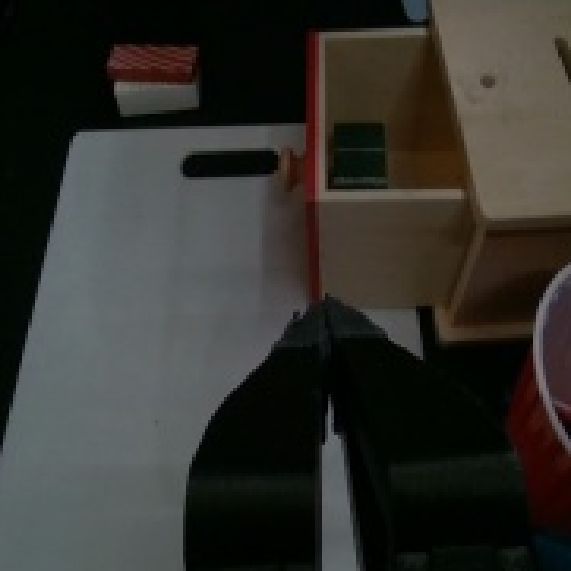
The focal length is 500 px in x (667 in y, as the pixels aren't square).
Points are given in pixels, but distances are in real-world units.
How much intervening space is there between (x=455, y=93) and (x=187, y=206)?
22.3cm

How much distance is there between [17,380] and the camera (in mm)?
351

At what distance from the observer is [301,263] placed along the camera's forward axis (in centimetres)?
38.9

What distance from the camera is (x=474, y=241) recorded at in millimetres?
283

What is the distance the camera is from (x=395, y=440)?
0.262 ft

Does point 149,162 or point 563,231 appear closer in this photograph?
point 563,231

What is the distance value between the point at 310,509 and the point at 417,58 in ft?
1.114

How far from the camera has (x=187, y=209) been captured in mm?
414

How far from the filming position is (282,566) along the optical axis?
0.072 meters

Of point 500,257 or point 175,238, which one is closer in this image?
point 500,257

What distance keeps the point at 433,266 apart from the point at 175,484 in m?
0.198

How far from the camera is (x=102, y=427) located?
33.5 centimetres

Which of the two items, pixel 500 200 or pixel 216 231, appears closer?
pixel 500 200

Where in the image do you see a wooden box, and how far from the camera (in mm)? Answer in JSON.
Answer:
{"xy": [515, 134], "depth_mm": 284}

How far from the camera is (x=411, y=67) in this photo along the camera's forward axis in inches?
14.43

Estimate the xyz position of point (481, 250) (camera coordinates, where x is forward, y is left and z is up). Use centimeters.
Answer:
(28.6, -11.4, 1.5)

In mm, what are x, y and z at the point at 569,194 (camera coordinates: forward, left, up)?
(263, -155, 37)

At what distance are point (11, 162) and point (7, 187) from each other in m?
0.023
